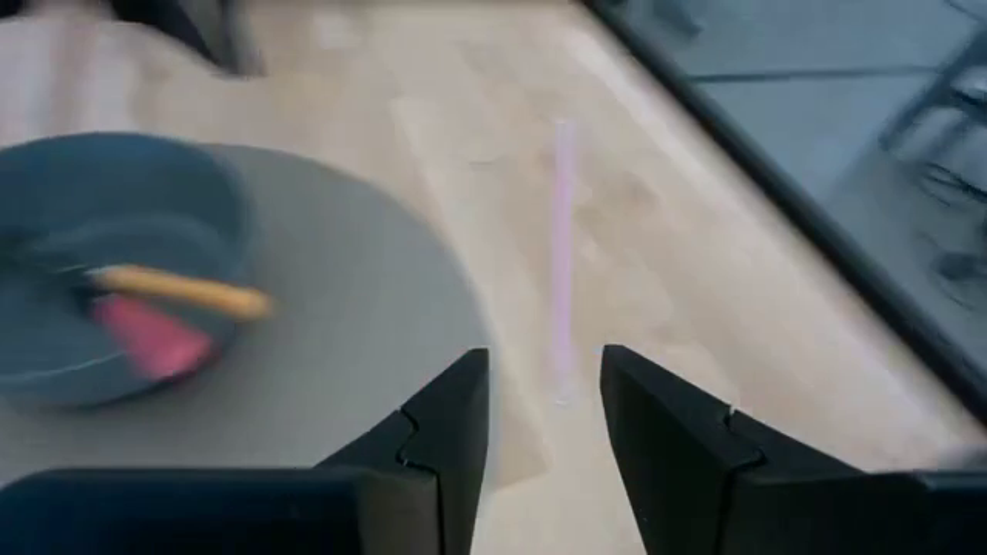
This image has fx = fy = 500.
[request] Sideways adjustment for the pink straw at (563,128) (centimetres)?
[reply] I'd say 5.6 centimetres right.
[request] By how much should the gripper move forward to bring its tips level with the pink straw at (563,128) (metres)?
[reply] 0.419 metres forward.
